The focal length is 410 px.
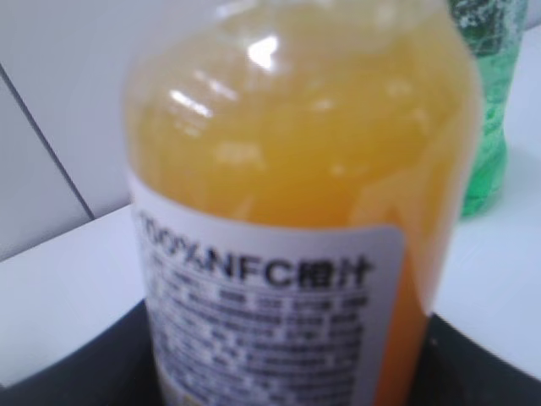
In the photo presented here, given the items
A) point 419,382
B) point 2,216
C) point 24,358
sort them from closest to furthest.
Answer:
1. point 419,382
2. point 24,358
3. point 2,216

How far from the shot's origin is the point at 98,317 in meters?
0.23

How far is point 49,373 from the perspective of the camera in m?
0.07

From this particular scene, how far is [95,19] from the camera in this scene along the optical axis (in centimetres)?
26.2

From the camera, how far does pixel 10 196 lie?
28.8 cm

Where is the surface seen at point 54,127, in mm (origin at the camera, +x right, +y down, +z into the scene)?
(-148, -43, 283)

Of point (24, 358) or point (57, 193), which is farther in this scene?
point (57, 193)

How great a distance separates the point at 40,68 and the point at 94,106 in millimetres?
38

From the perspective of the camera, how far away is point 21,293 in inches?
10.05

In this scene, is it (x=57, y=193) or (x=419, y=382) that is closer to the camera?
(x=419, y=382)

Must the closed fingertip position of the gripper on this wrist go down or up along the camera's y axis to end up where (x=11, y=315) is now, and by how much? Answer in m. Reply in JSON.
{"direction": "down", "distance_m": 0.039}

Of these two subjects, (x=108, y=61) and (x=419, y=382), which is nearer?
(x=419, y=382)

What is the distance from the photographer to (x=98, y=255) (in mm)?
273

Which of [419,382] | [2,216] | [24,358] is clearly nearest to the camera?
[419,382]

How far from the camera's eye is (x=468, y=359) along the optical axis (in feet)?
0.24

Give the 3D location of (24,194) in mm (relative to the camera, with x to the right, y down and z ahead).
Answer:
(-173, 3, 292)

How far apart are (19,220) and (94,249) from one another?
0.213ft

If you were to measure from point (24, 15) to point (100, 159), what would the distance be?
4.02 inches

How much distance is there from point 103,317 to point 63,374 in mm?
170

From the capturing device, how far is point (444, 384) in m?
0.07

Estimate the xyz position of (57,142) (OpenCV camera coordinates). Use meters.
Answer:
(-0.149, -0.034, 0.288)

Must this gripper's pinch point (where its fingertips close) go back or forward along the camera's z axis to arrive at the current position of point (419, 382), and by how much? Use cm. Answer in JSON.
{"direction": "back", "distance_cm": 4.6}

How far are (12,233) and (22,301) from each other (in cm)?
7.1

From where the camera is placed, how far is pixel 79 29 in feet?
0.85

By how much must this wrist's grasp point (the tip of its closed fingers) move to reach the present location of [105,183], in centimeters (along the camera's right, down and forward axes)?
(-12.9, -3.8, 19.4)

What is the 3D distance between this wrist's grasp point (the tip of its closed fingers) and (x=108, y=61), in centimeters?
22.6

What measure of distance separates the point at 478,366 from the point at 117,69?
27.6 centimetres
